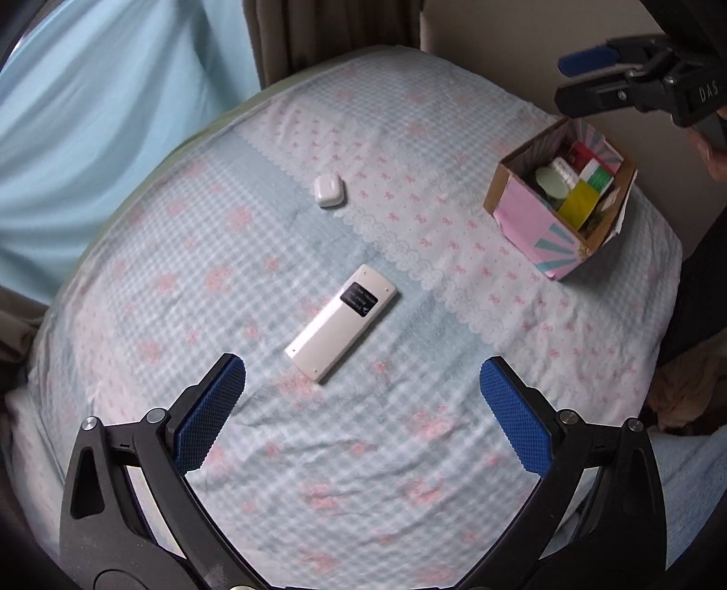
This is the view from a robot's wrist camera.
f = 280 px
Q: Is the white remote control small enough across to fit a 10 cm opening?
A: yes
Q: What distance separates the white remote control from the camera? (in cm)
A: around 33.4 cm
Q: In this image, is the white earbud case narrower than 2 cm?
A: no
Q: Which is the more faraway one, the pink cardboard box or the white earbud case?
A: the white earbud case
Q: how big is the white remote control lengthwise
(in cm)
A: around 15.6 cm
